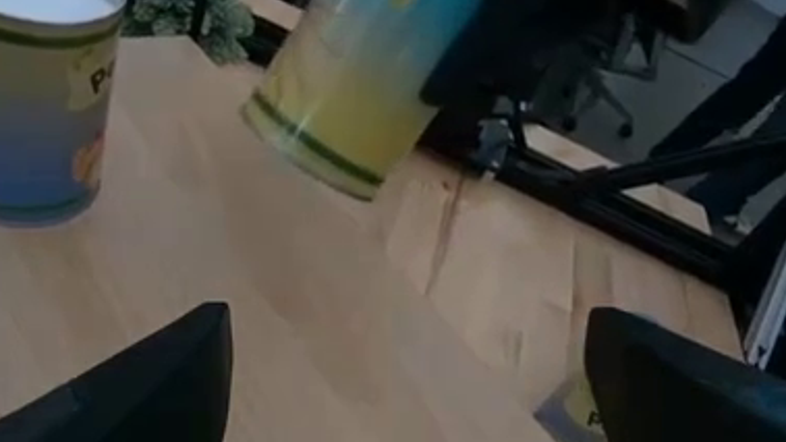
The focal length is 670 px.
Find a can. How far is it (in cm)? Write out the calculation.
Position in the image: (332, 106)
Edge pixels: (310, 5), (425, 78)
Span in pixels = √((425 - 310)² + (78 - 5)²) = 136 px
Actual span ≈ 5.5 cm
Depth = focal length × actual span / span in pixels = 670 × 5.5 / 136 = 27.1 cm
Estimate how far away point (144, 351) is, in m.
0.084
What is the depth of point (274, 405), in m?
0.270
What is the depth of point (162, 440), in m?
0.076
